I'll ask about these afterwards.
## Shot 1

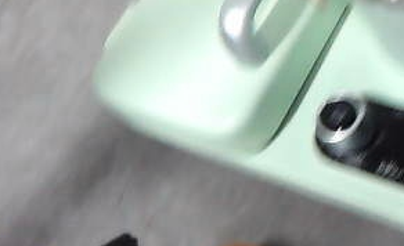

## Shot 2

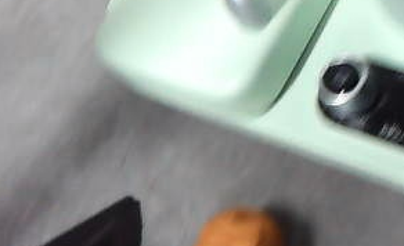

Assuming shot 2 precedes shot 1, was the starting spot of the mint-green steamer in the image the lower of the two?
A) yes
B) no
B)
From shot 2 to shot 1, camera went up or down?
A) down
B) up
B)
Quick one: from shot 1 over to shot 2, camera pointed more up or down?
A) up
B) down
B)
